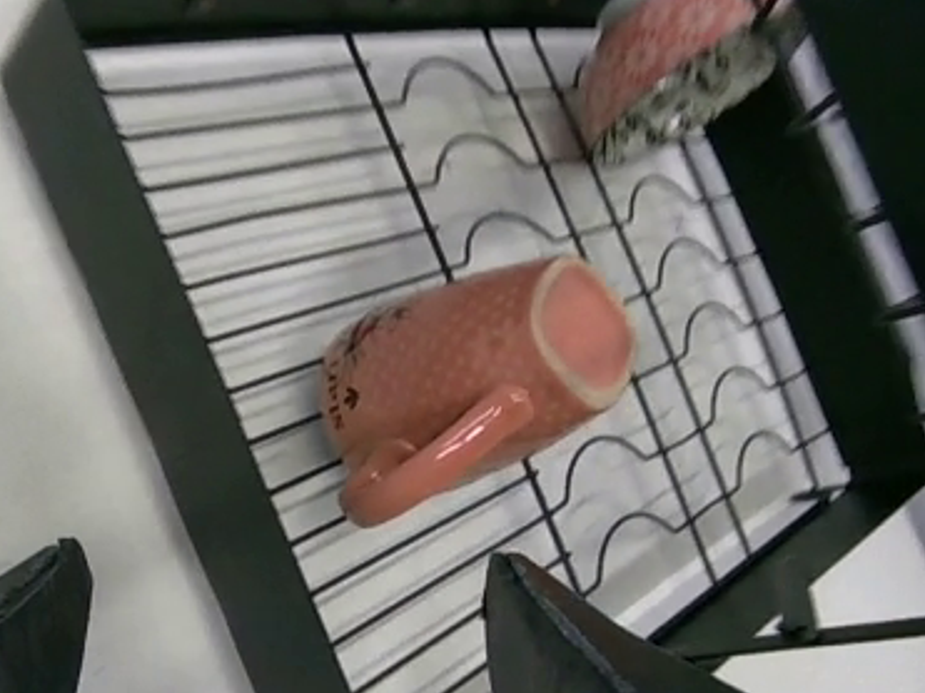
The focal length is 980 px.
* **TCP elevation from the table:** 156 millimetres
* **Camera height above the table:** 281 millimetres
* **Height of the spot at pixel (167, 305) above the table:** 60 millimetres
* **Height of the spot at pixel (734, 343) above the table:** 23 millimetres
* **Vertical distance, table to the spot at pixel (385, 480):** 66 millimetres
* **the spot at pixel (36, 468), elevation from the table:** 0 millimetres
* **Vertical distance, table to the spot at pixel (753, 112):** 50 millimetres
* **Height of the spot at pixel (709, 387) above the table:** 22 millimetres
